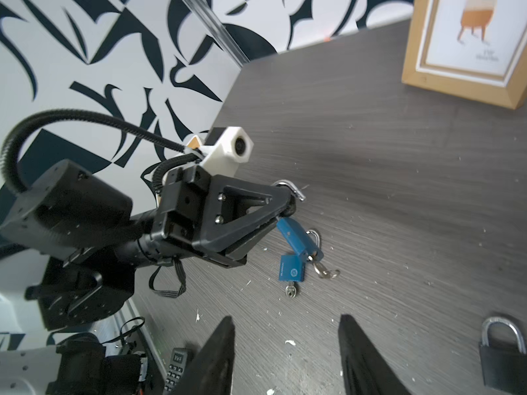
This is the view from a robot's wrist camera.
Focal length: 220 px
If the robot picked up the small silver key located at <290, 288>, would it need to carry it left or right to reach the black padlock located at <510, 375>?
right
If we drive the gripper forward 15 in, do the fingertips stop short of the point where they'd be even with the small silver key located at <290, 288>?
No
quick one: in the image, would the black padlock located at <510, 375> go down or up to get to the small silver key located at <290, 288>?
up
Is the black padlock located at <510, 375> farther from or closer to the camera than the small silver key located at <290, 288>? State which.
closer
